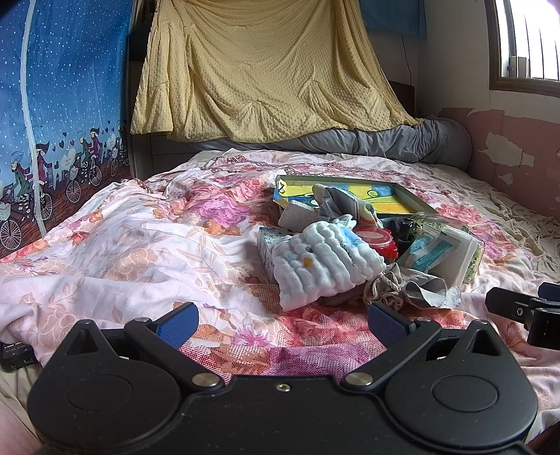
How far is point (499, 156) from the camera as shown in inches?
37.66

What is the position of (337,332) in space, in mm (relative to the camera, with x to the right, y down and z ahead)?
(51, 86, 232)

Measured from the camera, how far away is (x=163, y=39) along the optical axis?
1.005m

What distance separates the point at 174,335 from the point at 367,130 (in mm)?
1368

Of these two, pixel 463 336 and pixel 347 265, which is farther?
pixel 347 265

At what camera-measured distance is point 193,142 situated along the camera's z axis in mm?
1278

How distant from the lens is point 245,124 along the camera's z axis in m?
1.242

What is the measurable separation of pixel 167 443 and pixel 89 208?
1.886 feet

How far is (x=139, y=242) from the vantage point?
0.967 feet

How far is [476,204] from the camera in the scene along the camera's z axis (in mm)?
724

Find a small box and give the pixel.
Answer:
(268,245)

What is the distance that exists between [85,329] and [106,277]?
19.7 centimetres

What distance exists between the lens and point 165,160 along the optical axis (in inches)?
57.33

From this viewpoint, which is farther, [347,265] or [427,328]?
[347,265]

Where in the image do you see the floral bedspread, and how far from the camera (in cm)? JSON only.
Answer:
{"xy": [140, 252], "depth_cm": 27.4}

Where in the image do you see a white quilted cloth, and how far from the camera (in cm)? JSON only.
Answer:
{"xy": [326, 259], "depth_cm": 27.9}

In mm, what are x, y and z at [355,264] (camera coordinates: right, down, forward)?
(77, 24, 269)

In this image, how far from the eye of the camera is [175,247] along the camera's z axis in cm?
31.4

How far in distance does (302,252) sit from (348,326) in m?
0.097
